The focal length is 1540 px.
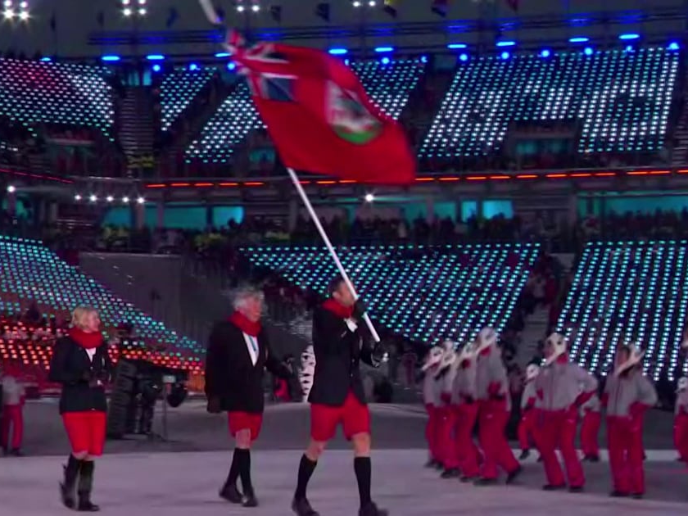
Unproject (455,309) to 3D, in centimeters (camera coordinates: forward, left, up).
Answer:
(3897, -282, -129)

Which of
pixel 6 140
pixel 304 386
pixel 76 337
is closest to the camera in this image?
pixel 76 337

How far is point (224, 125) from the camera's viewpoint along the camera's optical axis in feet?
171

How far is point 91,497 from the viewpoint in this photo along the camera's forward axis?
13652mm

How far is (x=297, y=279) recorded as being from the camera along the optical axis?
4170cm

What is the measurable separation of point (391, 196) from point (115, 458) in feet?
101

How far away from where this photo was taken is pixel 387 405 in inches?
1244

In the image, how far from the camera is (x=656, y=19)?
53.1 meters

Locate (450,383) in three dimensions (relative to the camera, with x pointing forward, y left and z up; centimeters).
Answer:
(1808, -125, -147)

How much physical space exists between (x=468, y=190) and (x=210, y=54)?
13532 millimetres

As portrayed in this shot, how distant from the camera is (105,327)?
3717cm

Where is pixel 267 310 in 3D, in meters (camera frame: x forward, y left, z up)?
(38.53, 1.91, -1.32)

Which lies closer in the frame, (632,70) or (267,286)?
(267,286)

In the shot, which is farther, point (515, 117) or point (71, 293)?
point (515, 117)

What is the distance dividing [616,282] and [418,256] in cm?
570

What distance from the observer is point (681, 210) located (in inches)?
1846

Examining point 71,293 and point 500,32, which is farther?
point 500,32

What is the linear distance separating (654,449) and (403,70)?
3014 cm

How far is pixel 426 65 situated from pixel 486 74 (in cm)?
242

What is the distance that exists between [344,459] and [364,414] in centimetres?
903

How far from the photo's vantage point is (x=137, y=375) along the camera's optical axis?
23.1m

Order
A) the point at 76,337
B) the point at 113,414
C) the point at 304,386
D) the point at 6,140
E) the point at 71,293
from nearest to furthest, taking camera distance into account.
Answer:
the point at 76,337
the point at 113,414
the point at 304,386
the point at 71,293
the point at 6,140

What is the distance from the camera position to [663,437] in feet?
92.0
